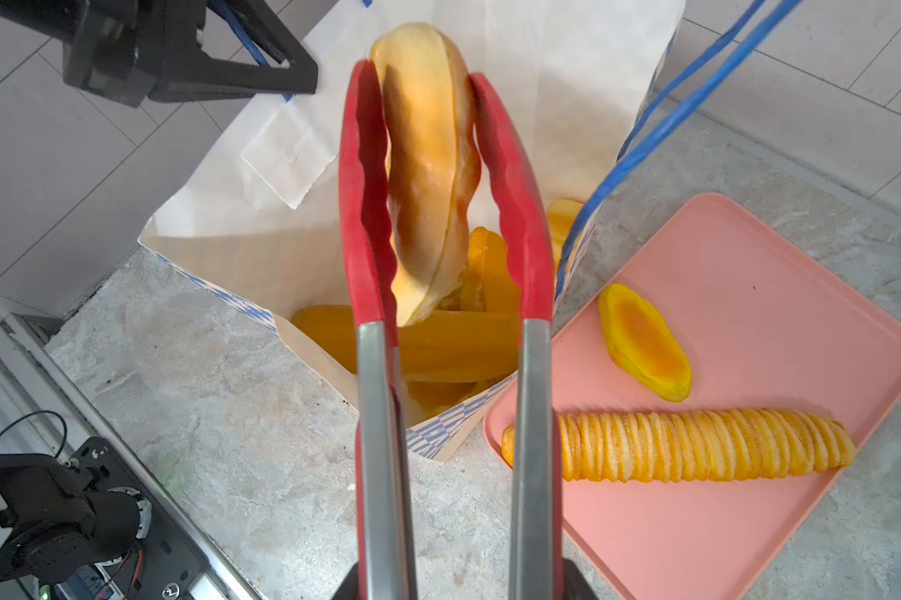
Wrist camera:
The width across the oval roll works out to 62 mm.
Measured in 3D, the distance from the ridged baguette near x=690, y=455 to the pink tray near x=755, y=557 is 105 mm.
